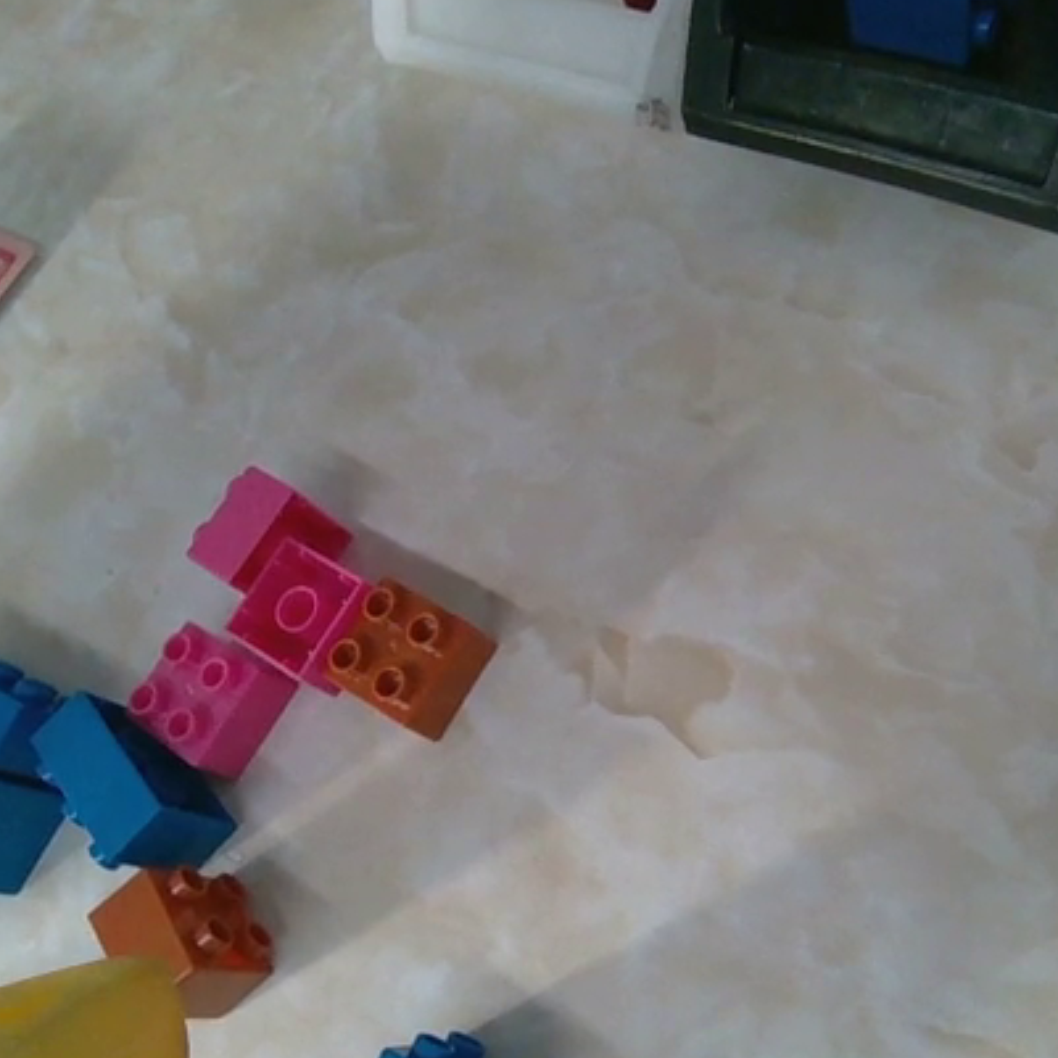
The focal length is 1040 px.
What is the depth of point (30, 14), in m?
0.460
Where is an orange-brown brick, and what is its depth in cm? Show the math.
Pixel: (188, 922)
Endpoints: (133, 879), (247, 992)
Apparent span = √((247 − 133)² + (992 − 879)²) = 161 px
Real span ≈ 4.1 cm
Depth = focal length × real span ÷ apparent span = 1040 × 4.1 ÷ 161 = 26.5 cm
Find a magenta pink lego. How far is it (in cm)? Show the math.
Pixel: (212, 700)
Endpoints: (156, 666), (265, 736)
Apparent span = √((265 − 156)² + (736 − 666)²) = 130 px
Real span ≈ 3.6 cm
Depth = focal length × real span ÷ apparent span = 1040 × 3.6 ÷ 130 = 28.8 cm
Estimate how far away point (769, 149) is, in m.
0.288
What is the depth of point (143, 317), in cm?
37.2
